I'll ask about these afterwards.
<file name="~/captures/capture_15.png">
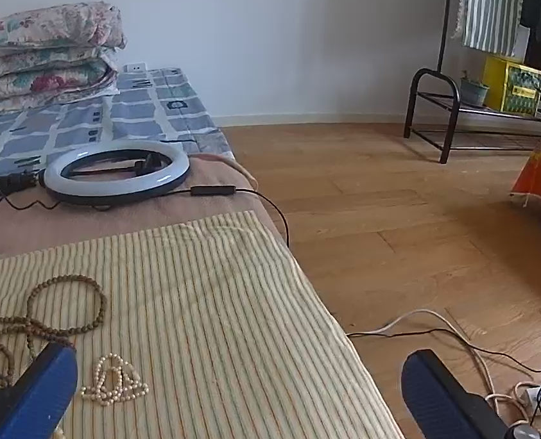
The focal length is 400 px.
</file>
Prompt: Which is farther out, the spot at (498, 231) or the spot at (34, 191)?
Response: The spot at (498, 231), it's more distant.

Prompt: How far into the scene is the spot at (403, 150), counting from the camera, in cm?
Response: It's 176 centimeters away.

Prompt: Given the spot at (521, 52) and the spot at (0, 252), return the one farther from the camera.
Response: The spot at (521, 52) is deeper.

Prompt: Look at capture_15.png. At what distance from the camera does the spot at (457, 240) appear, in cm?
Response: The depth is 115 centimeters.

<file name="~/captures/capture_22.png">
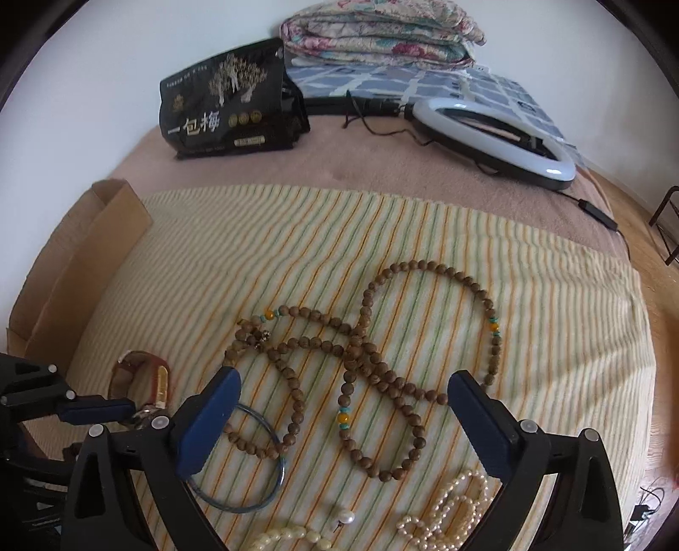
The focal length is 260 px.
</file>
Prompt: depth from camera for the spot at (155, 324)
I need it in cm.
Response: Depth: 17 centimeters.

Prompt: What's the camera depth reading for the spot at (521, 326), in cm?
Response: Maybe 14 centimeters.

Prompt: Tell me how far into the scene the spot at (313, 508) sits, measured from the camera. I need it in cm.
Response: I'd estimate 10 centimeters.

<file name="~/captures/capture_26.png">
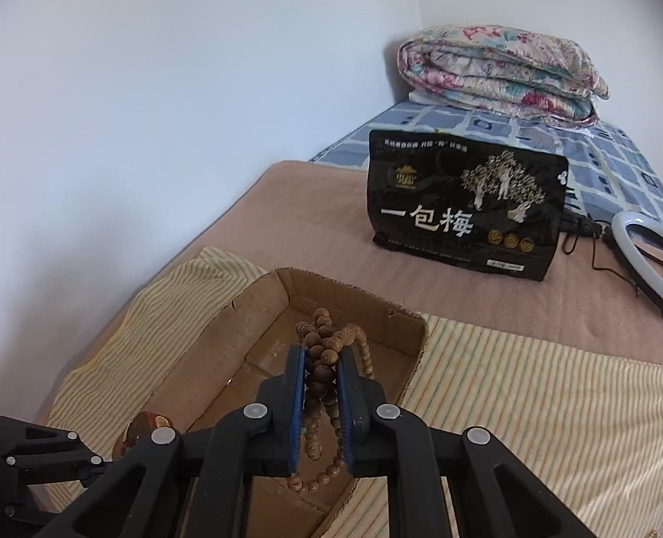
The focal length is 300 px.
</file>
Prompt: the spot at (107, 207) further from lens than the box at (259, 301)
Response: yes

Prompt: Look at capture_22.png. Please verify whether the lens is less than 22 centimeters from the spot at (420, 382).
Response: yes

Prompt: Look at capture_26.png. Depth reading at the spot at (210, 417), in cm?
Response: Depth: 25 centimeters.

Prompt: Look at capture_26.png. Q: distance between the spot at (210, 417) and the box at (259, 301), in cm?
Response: Looks like 13 centimeters.

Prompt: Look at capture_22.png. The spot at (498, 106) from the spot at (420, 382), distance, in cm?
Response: That's roughly 69 centimeters.

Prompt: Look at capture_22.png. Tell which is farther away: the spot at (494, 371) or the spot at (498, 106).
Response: I think the spot at (498, 106).

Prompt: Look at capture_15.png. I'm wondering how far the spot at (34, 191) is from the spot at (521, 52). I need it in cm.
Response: That's roughly 248 centimeters.

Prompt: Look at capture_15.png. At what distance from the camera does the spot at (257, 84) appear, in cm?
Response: 180 centimeters, roughly.

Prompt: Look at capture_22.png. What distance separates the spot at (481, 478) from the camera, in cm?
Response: Approximately 10 centimeters.

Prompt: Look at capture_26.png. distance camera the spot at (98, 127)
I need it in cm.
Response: About 29 centimeters from the camera.

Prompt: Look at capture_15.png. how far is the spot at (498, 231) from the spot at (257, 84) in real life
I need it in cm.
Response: Roughly 124 centimeters.

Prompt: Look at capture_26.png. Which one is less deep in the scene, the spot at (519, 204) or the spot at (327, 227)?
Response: It looks like the spot at (519, 204) is nearer.

